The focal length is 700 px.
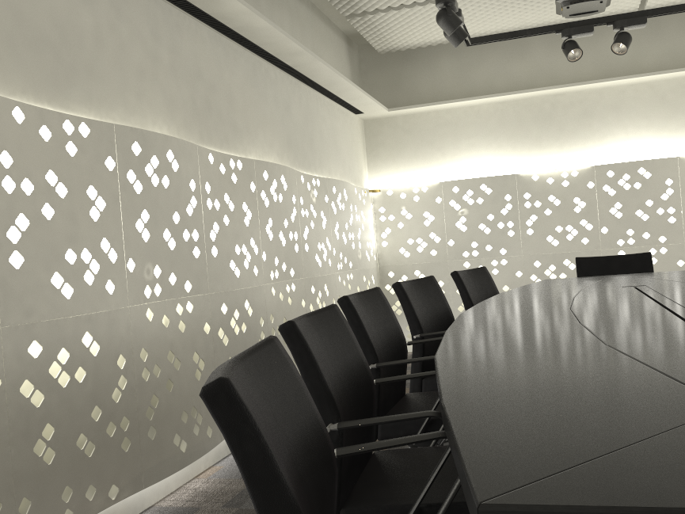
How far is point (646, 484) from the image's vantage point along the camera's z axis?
24.4 inches

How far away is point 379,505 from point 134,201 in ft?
5.27

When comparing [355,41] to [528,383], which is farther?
[355,41]

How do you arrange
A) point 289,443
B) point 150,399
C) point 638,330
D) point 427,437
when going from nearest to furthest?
point 289,443, point 427,437, point 638,330, point 150,399

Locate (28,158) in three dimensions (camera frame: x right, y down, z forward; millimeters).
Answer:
(-931, -293, 2100)

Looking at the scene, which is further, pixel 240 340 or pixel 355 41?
pixel 355 41

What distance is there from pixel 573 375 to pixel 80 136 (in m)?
1.84

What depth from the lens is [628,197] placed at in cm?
532

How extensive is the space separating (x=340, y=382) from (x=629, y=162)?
4396mm

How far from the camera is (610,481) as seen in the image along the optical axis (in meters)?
0.64

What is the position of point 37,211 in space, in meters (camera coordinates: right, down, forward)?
(-0.91, -0.14, 2.11)

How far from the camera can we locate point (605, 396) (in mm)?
968

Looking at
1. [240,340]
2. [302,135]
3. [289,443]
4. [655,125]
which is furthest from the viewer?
[655,125]

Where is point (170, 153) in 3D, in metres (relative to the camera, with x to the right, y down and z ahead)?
(-0.72, -0.44, 2.98)

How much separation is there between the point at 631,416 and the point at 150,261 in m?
2.13

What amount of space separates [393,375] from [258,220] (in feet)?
5.03

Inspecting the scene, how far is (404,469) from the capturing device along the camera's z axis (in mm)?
1595

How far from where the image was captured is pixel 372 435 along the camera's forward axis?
5.90 ft

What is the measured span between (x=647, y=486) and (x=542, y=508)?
0.10 m

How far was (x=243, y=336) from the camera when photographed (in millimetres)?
3354

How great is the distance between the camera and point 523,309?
228cm

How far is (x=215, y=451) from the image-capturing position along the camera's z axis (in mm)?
3152

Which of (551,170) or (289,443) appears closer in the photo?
(289,443)
